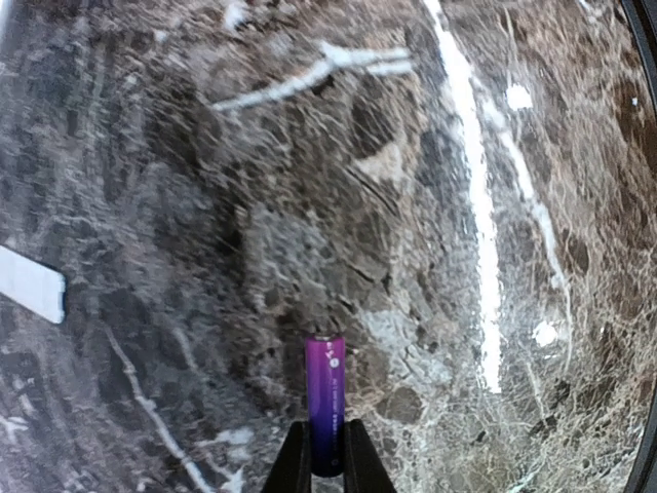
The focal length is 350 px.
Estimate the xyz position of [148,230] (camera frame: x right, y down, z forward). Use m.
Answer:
(-0.063, -0.006, 0.119)

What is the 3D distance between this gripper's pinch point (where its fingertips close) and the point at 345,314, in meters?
0.040

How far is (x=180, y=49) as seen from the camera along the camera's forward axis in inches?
4.38

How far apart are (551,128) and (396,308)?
8.5cm

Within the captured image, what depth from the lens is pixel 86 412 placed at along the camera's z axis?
5.22 inches

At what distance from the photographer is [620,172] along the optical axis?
0.099 m

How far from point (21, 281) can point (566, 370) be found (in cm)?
24.5

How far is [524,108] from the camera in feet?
0.334

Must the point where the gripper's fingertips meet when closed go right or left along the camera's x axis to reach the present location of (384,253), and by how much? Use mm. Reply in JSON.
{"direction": "right", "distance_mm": 18}

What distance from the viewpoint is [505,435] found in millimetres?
114

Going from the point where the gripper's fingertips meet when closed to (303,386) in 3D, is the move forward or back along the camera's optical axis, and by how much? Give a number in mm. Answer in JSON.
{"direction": "forward", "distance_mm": 27}

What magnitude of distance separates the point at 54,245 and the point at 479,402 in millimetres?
186

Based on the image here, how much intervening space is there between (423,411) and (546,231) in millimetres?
78

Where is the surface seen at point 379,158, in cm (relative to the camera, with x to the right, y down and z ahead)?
(1.9, -2.8, 10.9)

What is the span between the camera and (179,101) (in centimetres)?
11.3

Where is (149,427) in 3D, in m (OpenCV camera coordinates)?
(-0.075, 0.079, 0.129)

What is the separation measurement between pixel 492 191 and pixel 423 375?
2.64 inches

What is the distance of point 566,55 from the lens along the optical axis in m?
0.097

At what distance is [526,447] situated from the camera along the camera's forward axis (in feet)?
0.373

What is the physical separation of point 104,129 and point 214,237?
0.066 m

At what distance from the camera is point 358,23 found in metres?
0.104

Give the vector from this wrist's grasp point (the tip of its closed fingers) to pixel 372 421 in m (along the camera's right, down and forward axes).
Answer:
(0.017, 0.010, 0.026)
